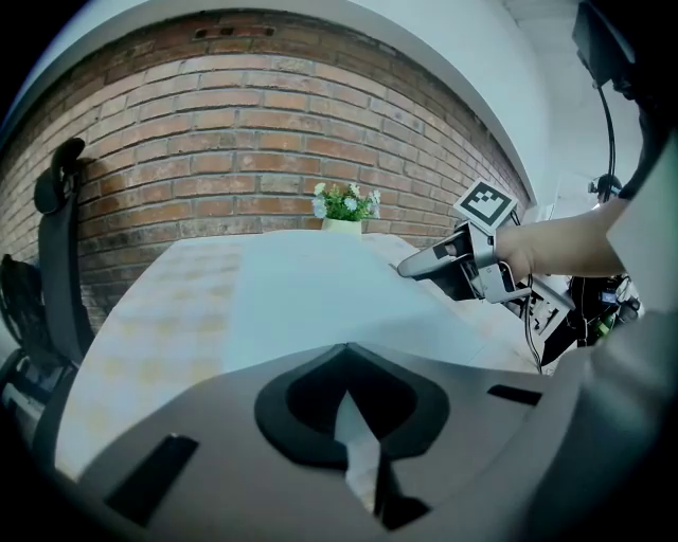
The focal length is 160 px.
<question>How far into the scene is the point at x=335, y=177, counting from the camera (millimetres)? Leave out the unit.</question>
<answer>451</answer>
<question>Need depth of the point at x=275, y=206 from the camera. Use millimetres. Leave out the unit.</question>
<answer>429</answer>
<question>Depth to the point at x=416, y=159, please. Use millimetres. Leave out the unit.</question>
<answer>513</answer>
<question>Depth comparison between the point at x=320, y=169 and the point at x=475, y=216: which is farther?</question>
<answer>point at x=320, y=169</answer>
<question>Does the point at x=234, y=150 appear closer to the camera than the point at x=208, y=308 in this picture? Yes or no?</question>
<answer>no</answer>
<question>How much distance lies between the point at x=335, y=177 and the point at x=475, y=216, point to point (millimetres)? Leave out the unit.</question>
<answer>405</answer>
